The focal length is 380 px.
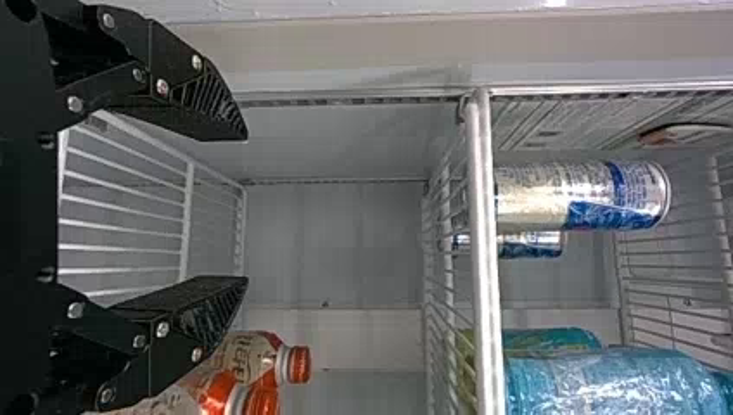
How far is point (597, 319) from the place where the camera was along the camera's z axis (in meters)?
0.528

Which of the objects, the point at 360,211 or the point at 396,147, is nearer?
the point at 396,147

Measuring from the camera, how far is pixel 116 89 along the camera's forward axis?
10.4cm

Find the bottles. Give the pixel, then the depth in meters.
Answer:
[251,357], 0.385 meters

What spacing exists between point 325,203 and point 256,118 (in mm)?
274

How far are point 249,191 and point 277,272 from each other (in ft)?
0.438

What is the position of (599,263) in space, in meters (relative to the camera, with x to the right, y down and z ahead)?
(0.338, 0.086, 0.556)

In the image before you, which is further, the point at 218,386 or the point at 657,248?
the point at 657,248

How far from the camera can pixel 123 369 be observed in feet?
0.334

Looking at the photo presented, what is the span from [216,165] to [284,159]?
0.090 m

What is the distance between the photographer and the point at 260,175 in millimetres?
528

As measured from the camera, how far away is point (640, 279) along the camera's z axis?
1.657 ft

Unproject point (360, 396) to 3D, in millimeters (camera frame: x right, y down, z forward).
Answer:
(-17, 274, 536)

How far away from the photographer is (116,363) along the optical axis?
0.103 meters

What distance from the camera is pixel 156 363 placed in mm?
113

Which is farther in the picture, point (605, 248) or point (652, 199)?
point (605, 248)

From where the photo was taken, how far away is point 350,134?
0.361 m

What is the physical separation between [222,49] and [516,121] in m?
0.245
